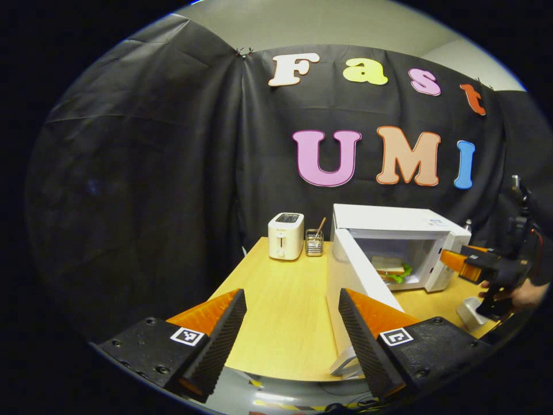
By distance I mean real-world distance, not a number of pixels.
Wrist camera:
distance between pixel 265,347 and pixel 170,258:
18.7 inches.
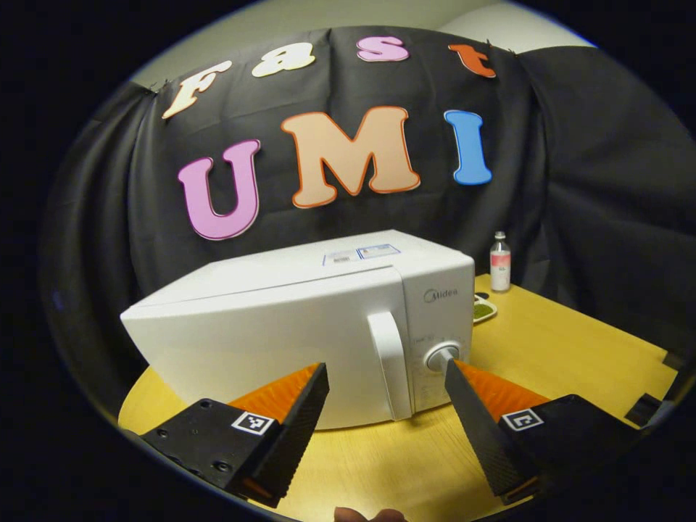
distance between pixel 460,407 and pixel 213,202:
29.1 inches.
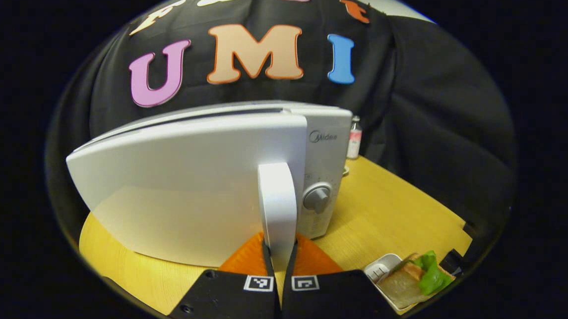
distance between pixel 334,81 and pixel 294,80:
7.1 inches.
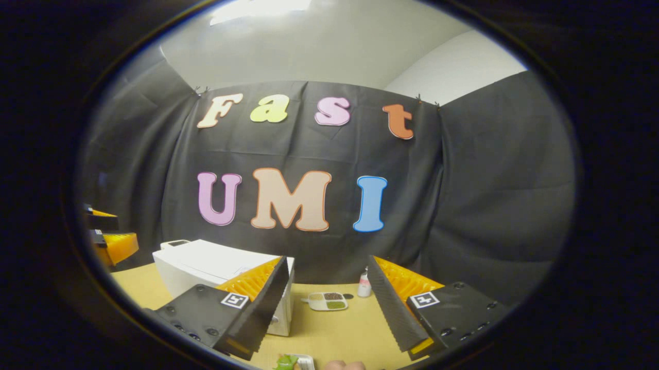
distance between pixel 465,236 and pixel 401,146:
26.2 inches.
